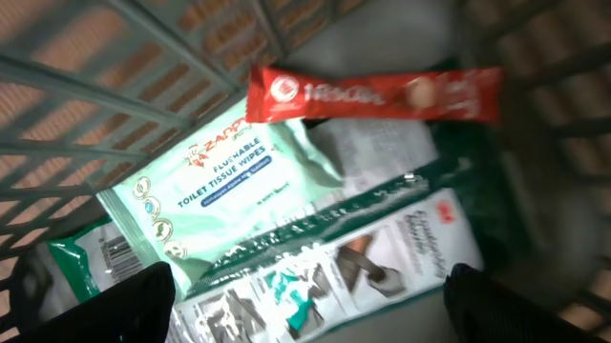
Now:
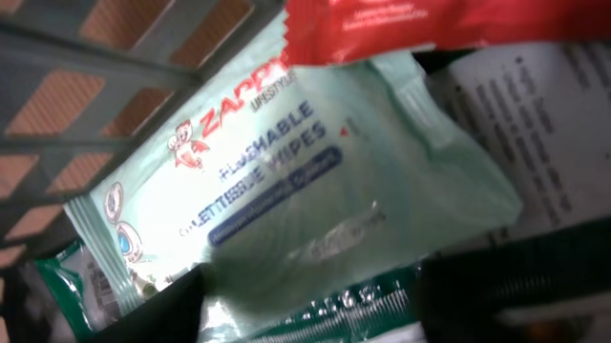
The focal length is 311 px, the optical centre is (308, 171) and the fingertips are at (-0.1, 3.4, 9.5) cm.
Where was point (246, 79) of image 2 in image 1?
[229, 126]
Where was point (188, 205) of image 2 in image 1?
[192, 185]
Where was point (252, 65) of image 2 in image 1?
[231, 120]
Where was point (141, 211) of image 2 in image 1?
[162, 190]
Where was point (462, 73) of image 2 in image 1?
[322, 129]
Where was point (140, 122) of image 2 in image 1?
[158, 145]
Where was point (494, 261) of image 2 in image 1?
[338, 208]
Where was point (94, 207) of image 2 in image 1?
[116, 195]
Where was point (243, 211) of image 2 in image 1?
[224, 186]
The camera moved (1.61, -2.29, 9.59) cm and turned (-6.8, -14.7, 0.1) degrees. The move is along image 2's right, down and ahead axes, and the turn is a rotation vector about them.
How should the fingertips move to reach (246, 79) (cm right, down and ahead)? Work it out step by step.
Same point in image 1: (229, 126)
Lens distortion: small
With the camera's turn undone = (229, 126) rotated by (6.8, 14.7, -0.1) degrees = (310, 89)
Disparity in x = 310 - 246 = 64 px
Pixels from centre = 310 - 308 = 2 px
Depth = (focal length * move right - pixels from centre * move ahead) / disparity = (311 * 1.61 - 2 * 9.59) / 64 = (500.71 - 19.18) / 64 = 481.53 / 64 = 7.5 cm
Right of the camera = (x - centre x) * depth / focal length = (246 - 308) * 7.5 / 311 = -1.5 cm
Down from the camera = (y - centre y) * depth / focal length = (79 - 171) * 7.5 / 311 = -2.2 cm
Offset = (right, down, depth) - fingertips = (-1.5, -2.2, 7.5) - (-0.1, 3.4, 9.5) = (-1.4, -5.6, -2.0) cm
If I closed now, would that point be between the fingertips? no
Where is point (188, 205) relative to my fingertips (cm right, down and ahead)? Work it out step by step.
Same point in image 1: (192, 185)
Lens distortion: small
With the camera's turn undone = (192, 185) rotated by (6.8, 14.7, -0.1) degrees = (277, 148)
Disparity in x = 277 - 188 = 89 px
Pixels from centre = 277 - 308 = -31 px
Depth = (focal length * move right - pixels from centre * move ahead) / disparity = (311 * 1.61 - (-31) * 9.59) / 89 = (500.71 - (-297.29)) / 89 = 798 / 89 = 9.0 cm
Right of the camera = (x - centre x) * depth / focal length = (188 - 308) * 9.0 / 311 = -3.5 cm
Down from the camera = (y - centre y) * depth / focal length = (205 - 171) * 9.0 / 311 = 1.0 cm
Offset = (right, down, depth) - fingertips = (-3.5, 1.0, 9.0) - (-0.1, 3.4, 9.5) = (-3.4, -2.4, -0.5) cm
If I closed now, would that point be between the fingertips? no
